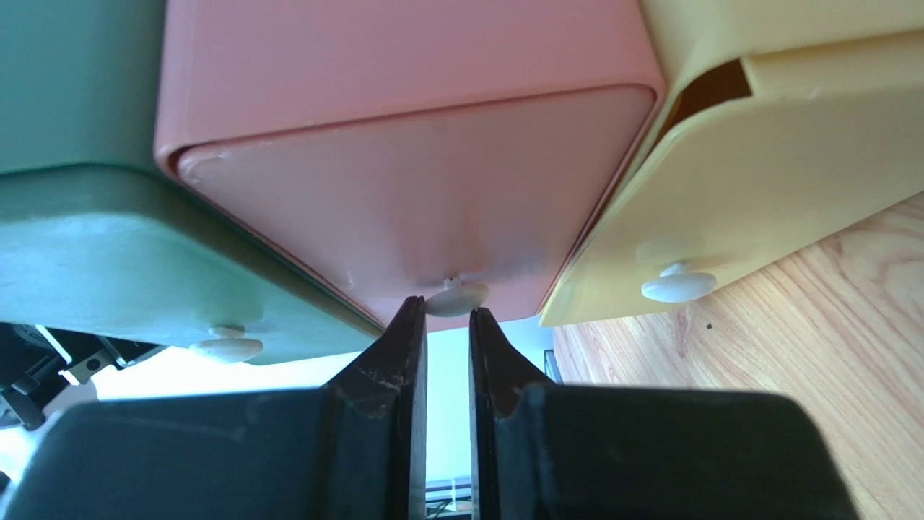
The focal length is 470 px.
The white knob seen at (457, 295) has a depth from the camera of 13.7 cm.
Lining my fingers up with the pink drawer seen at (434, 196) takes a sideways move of 0.3 cm left.
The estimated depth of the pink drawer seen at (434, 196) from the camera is 8.7 cm.
